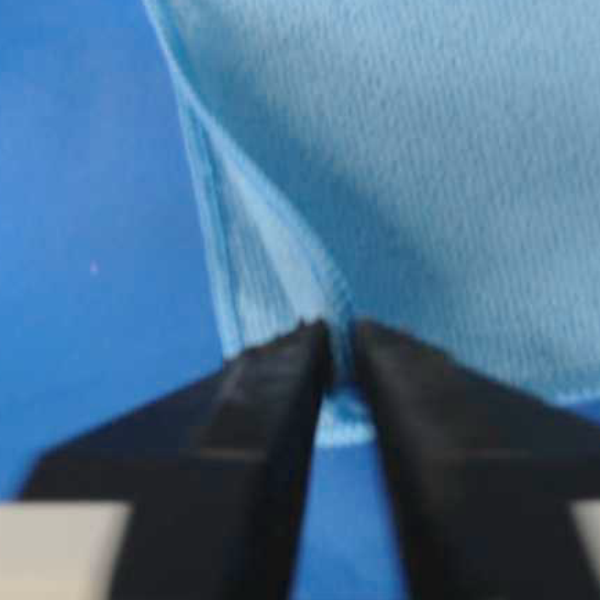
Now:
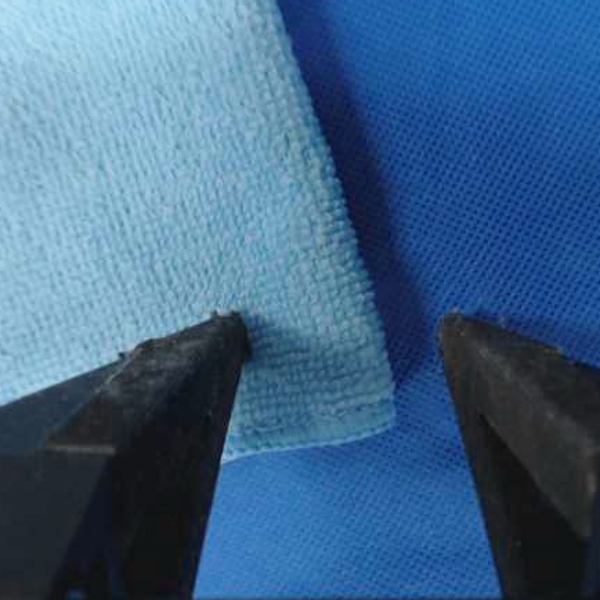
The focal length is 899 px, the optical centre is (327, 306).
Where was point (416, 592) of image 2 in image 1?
out of view
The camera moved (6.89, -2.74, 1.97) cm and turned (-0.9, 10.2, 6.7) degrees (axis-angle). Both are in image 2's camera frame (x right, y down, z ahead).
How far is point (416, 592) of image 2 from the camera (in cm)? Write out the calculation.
Same point in image 1: out of view, so can't triangulate
Estimated depth ≈ 17.7 cm
